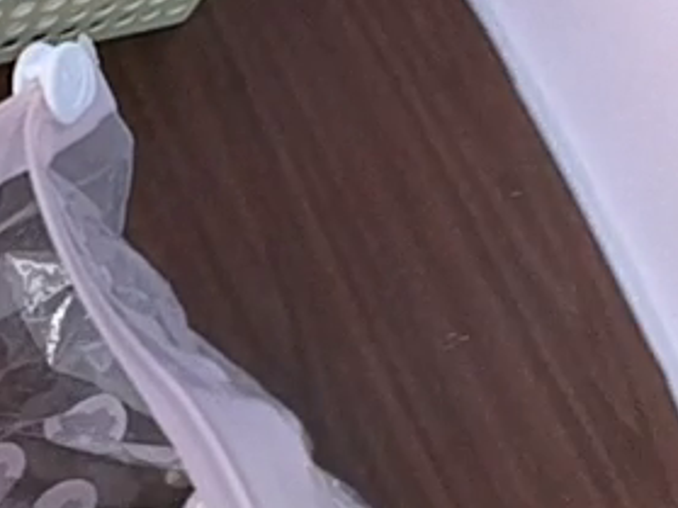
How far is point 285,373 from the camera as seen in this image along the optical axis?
1.270 ft

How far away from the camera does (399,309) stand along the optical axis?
431 mm

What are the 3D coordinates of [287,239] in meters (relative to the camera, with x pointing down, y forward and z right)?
(-0.007, 0.411, -0.025)

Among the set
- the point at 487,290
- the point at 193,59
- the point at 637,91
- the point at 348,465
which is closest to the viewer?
the point at 348,465

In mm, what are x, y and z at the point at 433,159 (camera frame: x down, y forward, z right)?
(-55, 475, 55)

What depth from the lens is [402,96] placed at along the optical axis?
0.48 meters

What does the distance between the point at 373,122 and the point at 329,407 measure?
164 mm

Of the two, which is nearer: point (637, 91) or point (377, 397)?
point (377, 397)

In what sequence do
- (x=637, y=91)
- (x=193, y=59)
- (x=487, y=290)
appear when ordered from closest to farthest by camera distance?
(x=193, y=59), (x=487, y=290), (x=637, y=91)

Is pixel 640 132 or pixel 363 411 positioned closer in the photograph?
pixel 363 411

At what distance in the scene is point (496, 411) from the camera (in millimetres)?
441

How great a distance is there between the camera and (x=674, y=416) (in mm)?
513

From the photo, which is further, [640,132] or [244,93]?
[640,132]

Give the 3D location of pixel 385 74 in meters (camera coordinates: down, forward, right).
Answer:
(-0.106, 0.479, 0.028)

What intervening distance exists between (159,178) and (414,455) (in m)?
0.19

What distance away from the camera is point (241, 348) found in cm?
38.0

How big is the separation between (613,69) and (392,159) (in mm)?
171

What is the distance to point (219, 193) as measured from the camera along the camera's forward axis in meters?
0.40

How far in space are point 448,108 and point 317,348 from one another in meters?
0.18

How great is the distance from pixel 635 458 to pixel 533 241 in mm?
151

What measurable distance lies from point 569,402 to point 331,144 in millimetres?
204

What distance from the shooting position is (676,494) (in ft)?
1.62

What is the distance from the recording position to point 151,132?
1.287 ft
